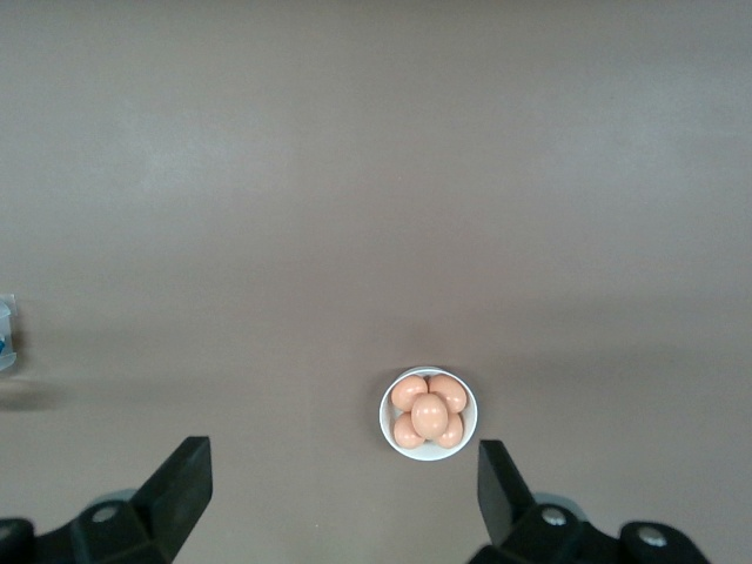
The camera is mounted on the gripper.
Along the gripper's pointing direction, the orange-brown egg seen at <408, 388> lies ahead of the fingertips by 36.9 centimeters.
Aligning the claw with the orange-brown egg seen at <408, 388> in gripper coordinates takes 5.0 centimeters right and 10.9 centimeters down.
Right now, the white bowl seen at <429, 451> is 43.0 centimeters from the gripper tips.
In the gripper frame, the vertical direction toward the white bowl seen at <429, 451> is down.
